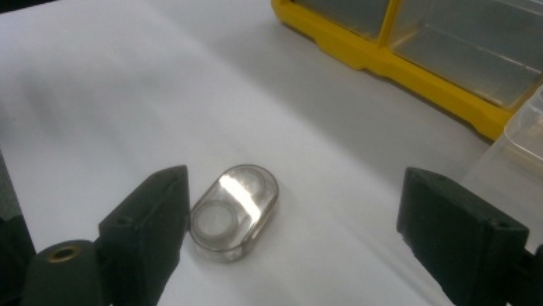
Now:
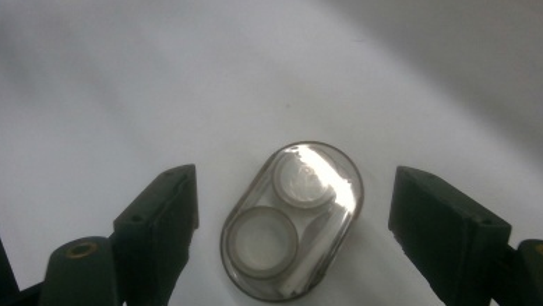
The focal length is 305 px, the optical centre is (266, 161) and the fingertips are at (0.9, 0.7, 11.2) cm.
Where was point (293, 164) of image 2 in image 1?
[237, 177]
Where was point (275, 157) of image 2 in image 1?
[226, 174]
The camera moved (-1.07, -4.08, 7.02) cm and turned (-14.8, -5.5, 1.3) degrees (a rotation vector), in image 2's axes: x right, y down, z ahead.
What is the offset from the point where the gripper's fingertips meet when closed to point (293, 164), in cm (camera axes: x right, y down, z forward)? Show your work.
Same point in image 1: (237, 177)
Lens distortion: small
With the camera's turn undone = (237, 177) rotated by (14.8, 5.5, -1.3) degrees = (266, 98)
Disparity in y = 98 − 164 = -66 px
Pixels from centre = 98 − 161 = -63 px
Depth = (focal length × move down − pixels from centre × move ahead) ÷ disparity = (305 × (-4.08) − (-63) × 7.02) ÷ (-66) = (-1244.4 − (-442.26)) ÷ (-66) = -802.14 ÷ (-66) = 12.2 cm
Right of the camera = (x − centre x) × depth ÷ focal length = (293 − 266) × 12.2 ÷ 305 = 1.1 cm
Down from the camera = (y − centre y) × depth ÷ focal length = (164 − 161) × 12.2 ÷ 305 = 0.1 cm
From the fingertips = (right, down, depth) − fingertips = (1.1, 0.1, 12.2) − (0.9, 0.7, 11.2) = (0.2, -0.6, 1.0) cm
If I closed now, would that point be between the fingertips? maybe
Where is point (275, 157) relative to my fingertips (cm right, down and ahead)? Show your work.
Same point in image 1: (226, 174)
Lens distortion: small
With the camera's turn undone = (226, 174) rotated by (14.8, 5.5, -1.3) degrees = (255, 95)
Disparity in y = 95 − 157 = -62 px
Pixels from centre = 95 − 161 = -66 px
Depth = (focal length × move down − pixels from centre × move ahead) ÷ disparity = (305 × (-4.08) − (-66) × 7.02) ÷ (-62) = (-1244.4 − (-463.32)) ÷ (-62) = -781.08 ÷ (-62) = 12.6 cm
Right of the camera = (x − centre x) × depth ÷ focal length = (275 − 266) × 12.6 ÷ 305 = 0.4 cm
Down from the camera = (y − centre y) × depth ÷ focal length = (157 − 161) × 12.6 ÷ 305 = -0.2 cm
From the fingertips = (right, down, depth) − fingertips = (0.4, -0.2, 12.6) − (0.9, 0.7, 11.2) = (-0.5, -0.9, 1.4) cm
If I closed now, would that point be between the fingertips? maybe
